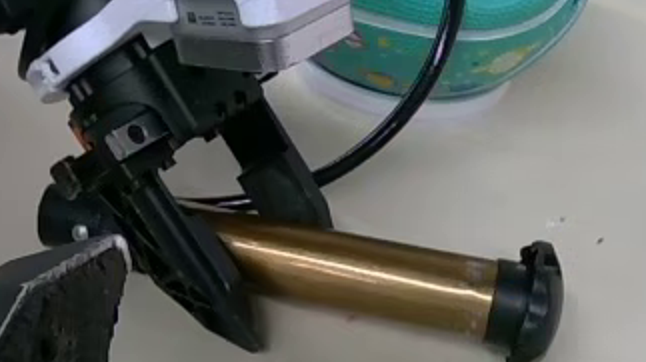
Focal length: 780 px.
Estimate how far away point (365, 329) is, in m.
0.282
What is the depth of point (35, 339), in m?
0.073
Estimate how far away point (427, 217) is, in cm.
33.0
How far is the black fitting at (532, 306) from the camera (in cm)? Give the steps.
True size ≈ 2.2 cm
Edge pixels: (493, 299), (560, 311)
Size in pixels = sqrt((560 - 493)^2 + (311 - 299)^2) = 68 px
Distance from the camera = focal length * true size / size in pixels = 780 * 2.2 / 68 = 25.2 cm
